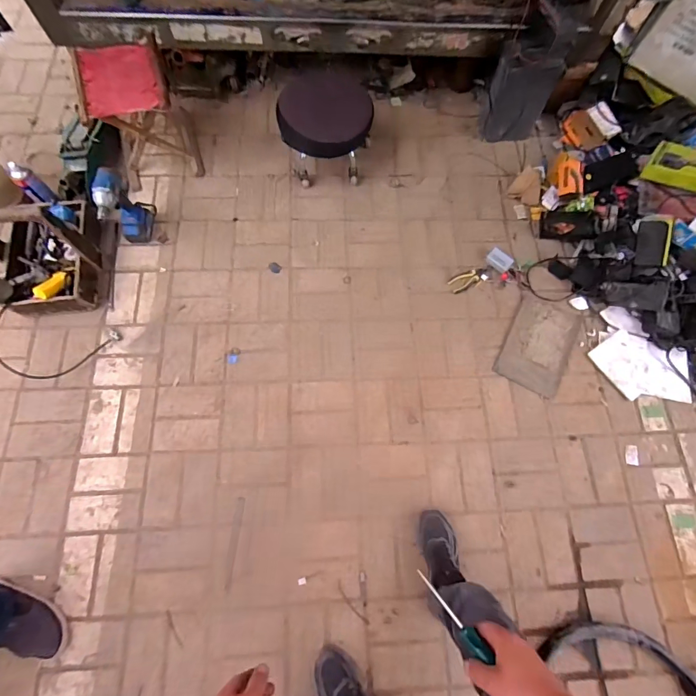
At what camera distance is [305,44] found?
120.3 centimetres

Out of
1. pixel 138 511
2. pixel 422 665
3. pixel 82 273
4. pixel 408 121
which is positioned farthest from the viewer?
pixel 408 121

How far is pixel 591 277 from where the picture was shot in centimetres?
124.5

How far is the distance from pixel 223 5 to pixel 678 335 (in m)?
1.821

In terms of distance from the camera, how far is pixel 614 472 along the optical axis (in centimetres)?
107.4

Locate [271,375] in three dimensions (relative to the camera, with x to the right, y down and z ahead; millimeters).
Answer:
(-237, 86, 1131)

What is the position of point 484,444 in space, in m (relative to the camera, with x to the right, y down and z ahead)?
(0.407, 0.287, 1.084)

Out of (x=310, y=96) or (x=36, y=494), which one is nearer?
(x=36, y=494)

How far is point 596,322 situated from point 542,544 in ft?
2.361

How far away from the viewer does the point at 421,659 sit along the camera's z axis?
0.888 meters

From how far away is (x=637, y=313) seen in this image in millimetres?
1192

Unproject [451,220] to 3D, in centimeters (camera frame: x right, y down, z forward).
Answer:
(37.4, -45.7, 131.0)

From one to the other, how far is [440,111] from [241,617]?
1860mm

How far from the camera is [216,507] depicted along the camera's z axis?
1.012 metres

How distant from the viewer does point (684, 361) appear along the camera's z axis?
1.164m

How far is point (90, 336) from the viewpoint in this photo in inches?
44.71

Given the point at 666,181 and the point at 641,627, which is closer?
the point at 641,627

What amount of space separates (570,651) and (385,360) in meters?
0.892

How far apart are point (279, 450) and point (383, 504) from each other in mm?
336

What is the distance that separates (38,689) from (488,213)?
1851mm

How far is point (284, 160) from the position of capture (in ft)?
4.470

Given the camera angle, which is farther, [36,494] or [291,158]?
[291,158]

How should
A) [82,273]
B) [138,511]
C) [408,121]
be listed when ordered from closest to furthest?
[138,511] < [82,273] < [408,121]
